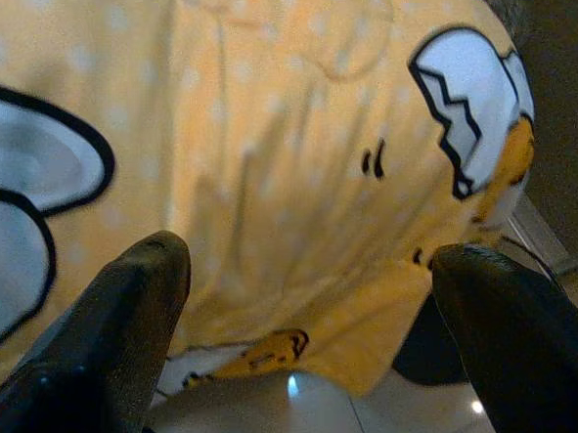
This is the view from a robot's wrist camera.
Operator: Find the distance between the spot at (236, 63) and the camera. Report lengths in centimetres.
Robot: 21.9
Operator: Is the spot at (23, 199) more in the foreground than the spot at (482, 81)?
Robot: Yes
Operator: Work out how far the spot at (23, 199) is from the spot at (412, 18). Report lengths in centimetres.
Robot: 26.4
Operator: depth of the spot at (317, 46)
Report lengths in centimetres.
Robot: 23.7
Operator: Is it the spot at (412, 18) or the spot at (144, 214) that's closer to the camera?
Robot: spot at (144, 214)
Operator: From this vantage point, how far off is the spot at (251, 319), in centimetres?
Robot: 33.0
Operator: Length of the straight line joining the spot at (482, 81) and the spot at (236, 63), in centimetres?
Robot: 19.0
